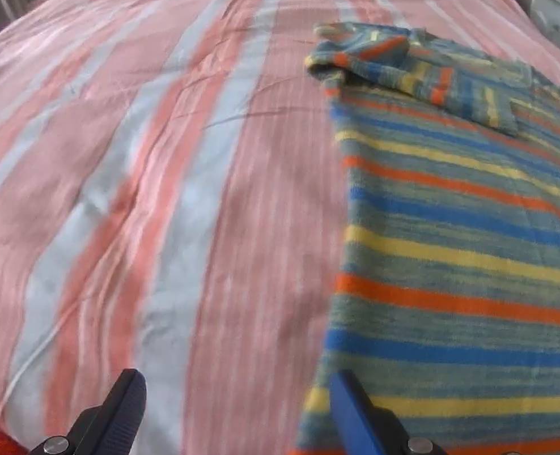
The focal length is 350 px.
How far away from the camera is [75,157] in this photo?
0.765 ft

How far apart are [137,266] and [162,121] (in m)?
0.133

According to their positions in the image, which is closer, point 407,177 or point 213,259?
point 213,259

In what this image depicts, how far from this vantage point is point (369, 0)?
49.9cm

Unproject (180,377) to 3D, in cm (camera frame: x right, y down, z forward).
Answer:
(-4.6, 7.0, 14.7)

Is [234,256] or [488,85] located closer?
[234,256]

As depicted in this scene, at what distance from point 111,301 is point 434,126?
0.257 m

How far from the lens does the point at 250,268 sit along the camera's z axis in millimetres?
176

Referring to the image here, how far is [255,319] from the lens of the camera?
161 millimetres

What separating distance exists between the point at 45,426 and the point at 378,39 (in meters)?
0.421

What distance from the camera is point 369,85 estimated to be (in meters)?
0.281

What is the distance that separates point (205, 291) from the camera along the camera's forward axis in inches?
6.62

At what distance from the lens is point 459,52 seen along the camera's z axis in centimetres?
37.8

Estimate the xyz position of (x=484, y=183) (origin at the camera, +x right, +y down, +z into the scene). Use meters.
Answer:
(0.144, -0.036, 0.214)

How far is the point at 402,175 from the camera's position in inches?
8.42

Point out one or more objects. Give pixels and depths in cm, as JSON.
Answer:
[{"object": "pink bedspread", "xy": [126, 194], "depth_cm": 20.8}]

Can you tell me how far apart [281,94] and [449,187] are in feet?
0.493

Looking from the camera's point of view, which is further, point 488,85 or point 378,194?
point 488,85
